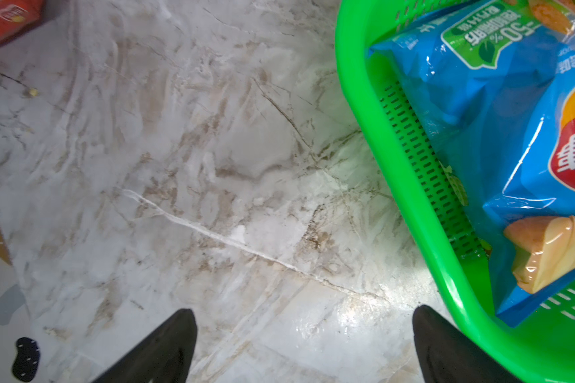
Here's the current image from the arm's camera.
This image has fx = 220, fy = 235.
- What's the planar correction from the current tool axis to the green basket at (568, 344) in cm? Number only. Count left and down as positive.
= [-16.1, +5.3]
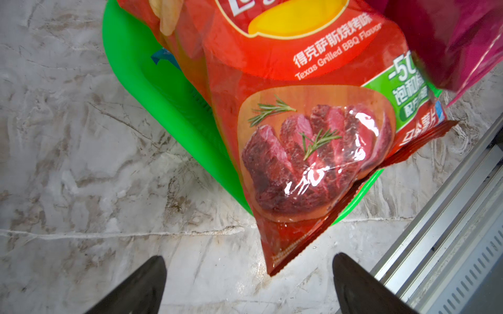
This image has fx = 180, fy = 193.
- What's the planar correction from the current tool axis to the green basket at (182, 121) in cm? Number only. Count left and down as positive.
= [+5.4, -5.1]
